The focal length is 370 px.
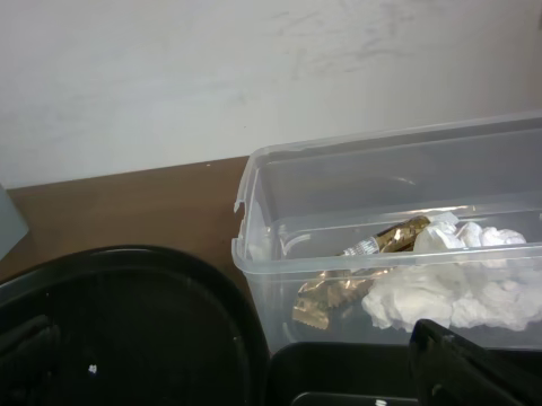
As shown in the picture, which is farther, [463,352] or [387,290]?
[387,290]

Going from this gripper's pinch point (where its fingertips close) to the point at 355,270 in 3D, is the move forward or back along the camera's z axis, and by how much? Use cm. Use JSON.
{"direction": "forward", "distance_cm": 11.3}

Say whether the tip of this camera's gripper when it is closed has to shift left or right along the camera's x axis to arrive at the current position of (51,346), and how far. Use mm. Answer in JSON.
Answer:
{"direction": "left", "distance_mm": 45}

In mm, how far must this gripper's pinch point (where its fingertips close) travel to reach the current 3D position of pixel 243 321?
219

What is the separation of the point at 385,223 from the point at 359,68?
26.9cm

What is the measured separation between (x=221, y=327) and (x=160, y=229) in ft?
0.662

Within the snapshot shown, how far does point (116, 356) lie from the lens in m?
0.293

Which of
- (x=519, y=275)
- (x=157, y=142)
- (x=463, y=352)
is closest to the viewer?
(x=463, y=352)

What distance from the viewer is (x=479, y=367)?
0.242ft

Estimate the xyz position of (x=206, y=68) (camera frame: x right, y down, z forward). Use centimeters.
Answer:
(-10.0, -20.7, 55.3)

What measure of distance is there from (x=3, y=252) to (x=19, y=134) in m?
0.254

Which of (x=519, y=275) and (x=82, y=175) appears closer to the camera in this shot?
(x=519, y=275)

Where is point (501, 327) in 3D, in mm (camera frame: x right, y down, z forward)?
(151, 82, 258)

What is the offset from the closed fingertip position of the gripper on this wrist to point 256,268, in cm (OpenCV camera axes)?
(0.2, 0.4, 11.9)

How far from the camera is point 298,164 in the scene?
1.217ft

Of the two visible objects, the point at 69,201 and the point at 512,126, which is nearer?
the point at 512,126

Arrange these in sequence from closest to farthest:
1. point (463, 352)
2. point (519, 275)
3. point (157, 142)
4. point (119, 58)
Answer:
point (463, 352)
point (519, 275)
point (119, 58)
point (157, 142)

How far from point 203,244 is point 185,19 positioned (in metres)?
0.331

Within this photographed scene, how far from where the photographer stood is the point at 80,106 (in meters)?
0.581

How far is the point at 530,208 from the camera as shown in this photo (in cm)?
39.0

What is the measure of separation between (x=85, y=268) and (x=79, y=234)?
0.113m

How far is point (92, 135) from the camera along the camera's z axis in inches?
23.96

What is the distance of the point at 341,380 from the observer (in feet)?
0.796

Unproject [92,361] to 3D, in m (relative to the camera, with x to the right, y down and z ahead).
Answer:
(-0.150, 0.133, 0.292)

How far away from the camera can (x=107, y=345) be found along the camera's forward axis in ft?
0.996

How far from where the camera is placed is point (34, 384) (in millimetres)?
79

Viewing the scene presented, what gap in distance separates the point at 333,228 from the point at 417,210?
0.089 metres
